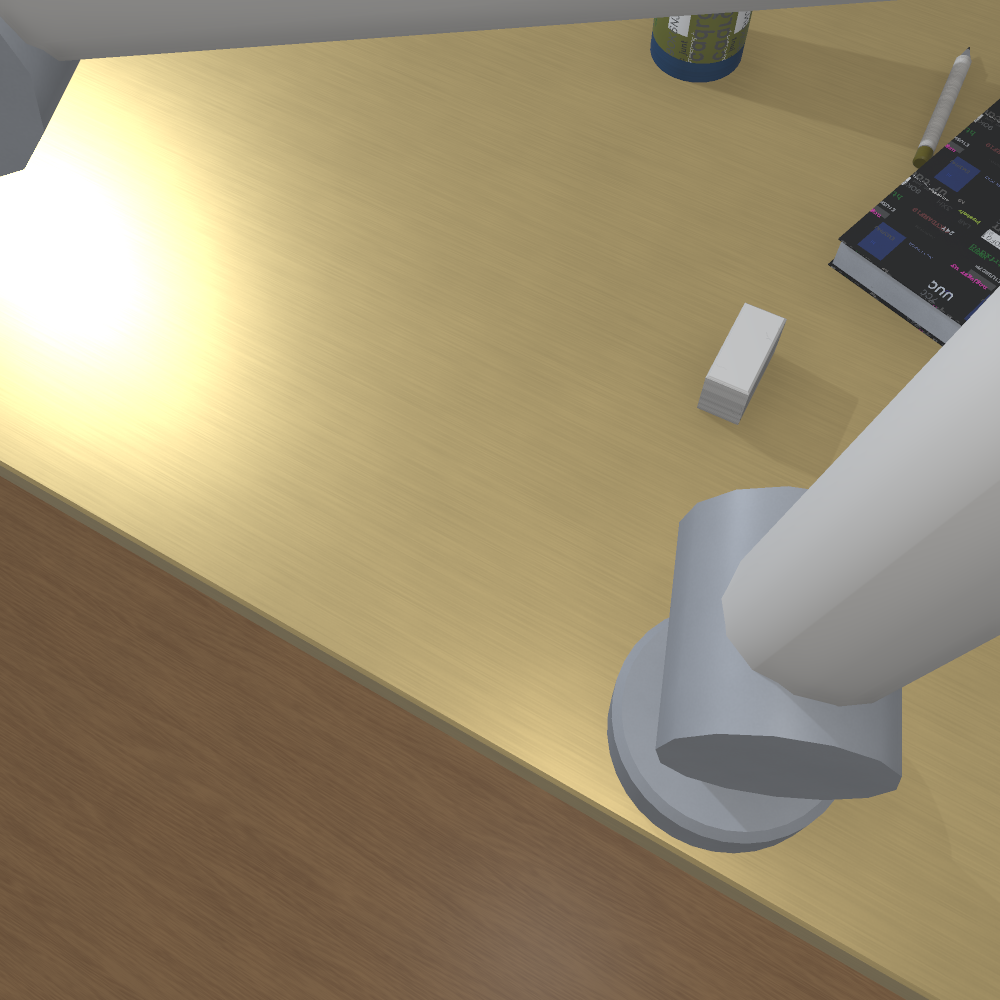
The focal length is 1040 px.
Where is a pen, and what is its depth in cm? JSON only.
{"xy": [942, 109], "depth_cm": 64.5}
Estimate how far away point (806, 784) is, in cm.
36.2
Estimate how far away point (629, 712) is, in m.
0.453
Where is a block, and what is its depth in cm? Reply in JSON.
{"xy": [741, 363], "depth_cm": 53.7}
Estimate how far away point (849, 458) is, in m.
0.267
